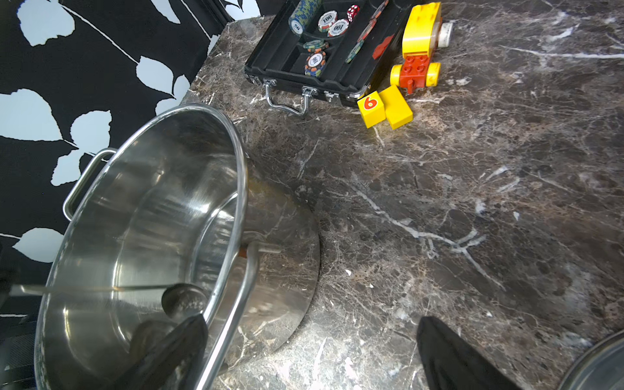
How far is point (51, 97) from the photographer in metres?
0.455

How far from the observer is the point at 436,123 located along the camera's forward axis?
287 mm

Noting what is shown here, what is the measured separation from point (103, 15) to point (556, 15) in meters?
0.803

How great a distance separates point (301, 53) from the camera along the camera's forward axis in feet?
1.401

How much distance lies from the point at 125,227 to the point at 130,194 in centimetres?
4.3

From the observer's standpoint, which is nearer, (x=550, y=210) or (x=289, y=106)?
(x=550, y=210)

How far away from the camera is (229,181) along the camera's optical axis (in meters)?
0.324

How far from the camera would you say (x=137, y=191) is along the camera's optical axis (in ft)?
0.931

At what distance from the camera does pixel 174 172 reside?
0.294 metres

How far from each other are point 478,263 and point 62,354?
410 mm

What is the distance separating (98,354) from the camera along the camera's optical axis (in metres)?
0.221

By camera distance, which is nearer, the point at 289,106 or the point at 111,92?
the point at 289,106

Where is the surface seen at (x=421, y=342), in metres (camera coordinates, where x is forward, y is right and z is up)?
(0.092, 0.047, -0.056)

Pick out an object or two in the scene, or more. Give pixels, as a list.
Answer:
- spoon (183, 300)

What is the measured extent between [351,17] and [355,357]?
19.16 inches

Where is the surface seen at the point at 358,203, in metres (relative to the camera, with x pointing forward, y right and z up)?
(0.295, 0.067, -0.004)

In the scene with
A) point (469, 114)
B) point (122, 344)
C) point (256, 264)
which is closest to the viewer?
point (256, 264)

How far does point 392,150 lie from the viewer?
0.300 metres
